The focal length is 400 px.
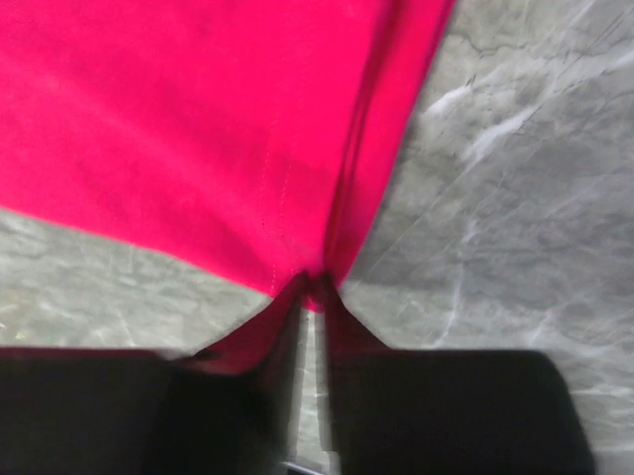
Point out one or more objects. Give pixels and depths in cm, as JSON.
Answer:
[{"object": "red hem", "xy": [197, 127], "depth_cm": 12.1}]

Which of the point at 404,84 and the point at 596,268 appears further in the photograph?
the point at 596,268

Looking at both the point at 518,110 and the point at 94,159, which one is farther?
the point at 94,159

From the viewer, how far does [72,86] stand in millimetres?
121

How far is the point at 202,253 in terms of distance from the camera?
0.162 m

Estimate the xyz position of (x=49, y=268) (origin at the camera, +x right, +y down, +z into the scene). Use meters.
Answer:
(-0.145, 0.017, 0.215)

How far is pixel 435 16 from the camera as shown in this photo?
3.37 inches

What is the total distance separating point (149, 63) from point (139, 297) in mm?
137

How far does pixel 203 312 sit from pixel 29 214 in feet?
0.289

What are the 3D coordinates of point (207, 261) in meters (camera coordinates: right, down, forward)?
(-0.045, 0.010, 0.165)

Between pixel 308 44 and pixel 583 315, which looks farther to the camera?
pixel 583 315

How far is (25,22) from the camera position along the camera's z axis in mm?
112

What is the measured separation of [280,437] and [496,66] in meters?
0.099

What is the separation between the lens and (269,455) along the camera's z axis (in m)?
0.074

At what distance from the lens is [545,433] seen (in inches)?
1.16

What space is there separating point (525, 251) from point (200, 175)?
0.109 meters

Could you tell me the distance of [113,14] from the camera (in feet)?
0.341

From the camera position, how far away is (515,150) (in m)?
0.103
